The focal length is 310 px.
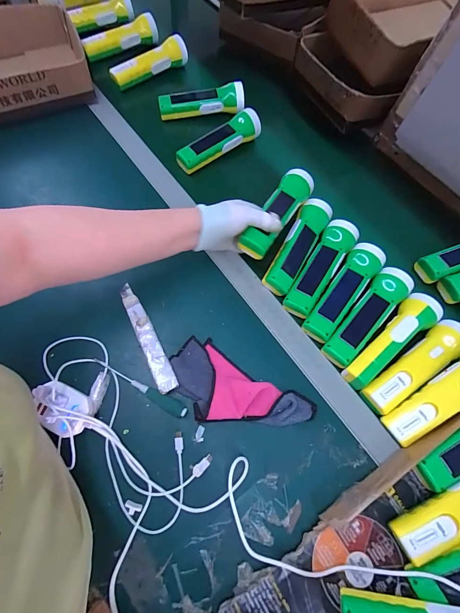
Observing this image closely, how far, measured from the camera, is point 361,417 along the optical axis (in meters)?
0.429

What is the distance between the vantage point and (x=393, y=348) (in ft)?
1.428

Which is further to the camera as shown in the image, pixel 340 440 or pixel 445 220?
pixel 445 220

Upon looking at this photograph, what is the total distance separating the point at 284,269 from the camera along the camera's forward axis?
1.570 ft

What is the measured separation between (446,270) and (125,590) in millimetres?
608

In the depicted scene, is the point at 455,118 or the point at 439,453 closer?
the point at 439,453

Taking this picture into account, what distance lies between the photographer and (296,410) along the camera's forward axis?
0.415 meters

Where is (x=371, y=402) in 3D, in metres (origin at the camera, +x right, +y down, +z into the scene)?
(0.187, 0.130, 0.428)

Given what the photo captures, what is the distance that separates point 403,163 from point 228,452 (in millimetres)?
632

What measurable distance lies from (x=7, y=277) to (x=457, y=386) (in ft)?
1.726

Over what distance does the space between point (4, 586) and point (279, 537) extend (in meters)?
0.281

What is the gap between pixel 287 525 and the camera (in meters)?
0.375

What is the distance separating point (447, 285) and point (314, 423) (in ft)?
1.020

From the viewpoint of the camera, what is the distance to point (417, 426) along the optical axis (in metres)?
0.400

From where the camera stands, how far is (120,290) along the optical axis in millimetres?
476

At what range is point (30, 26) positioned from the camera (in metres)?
0.647

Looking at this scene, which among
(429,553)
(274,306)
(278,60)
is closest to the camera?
(429,553)

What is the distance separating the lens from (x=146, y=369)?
0.431m

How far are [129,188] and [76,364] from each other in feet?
1.151

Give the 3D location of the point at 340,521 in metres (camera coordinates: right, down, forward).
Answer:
(0.116, 0.230, 0.339)

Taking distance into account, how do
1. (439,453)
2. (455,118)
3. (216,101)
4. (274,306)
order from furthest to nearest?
(216,101)
(455,118)
(274,306)
(439,453)

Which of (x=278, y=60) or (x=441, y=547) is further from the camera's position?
(x=278, y=60)

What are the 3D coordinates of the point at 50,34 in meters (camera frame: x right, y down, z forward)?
(-0.393, -0.590, 0.666)
